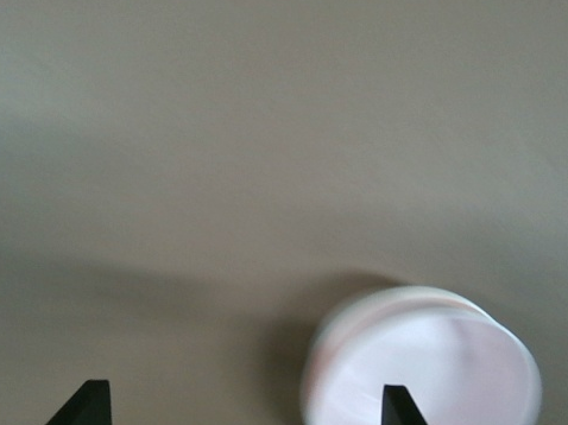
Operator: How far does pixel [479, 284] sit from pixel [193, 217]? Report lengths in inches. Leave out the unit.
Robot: 7.0
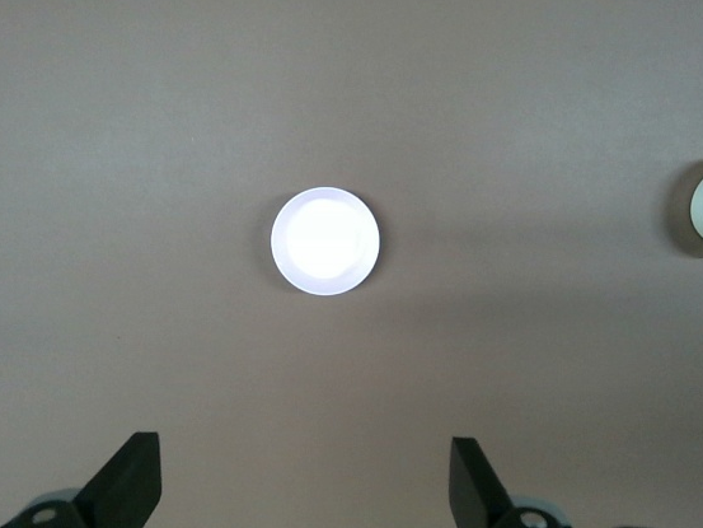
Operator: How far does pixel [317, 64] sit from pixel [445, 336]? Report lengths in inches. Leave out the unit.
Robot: 13.9
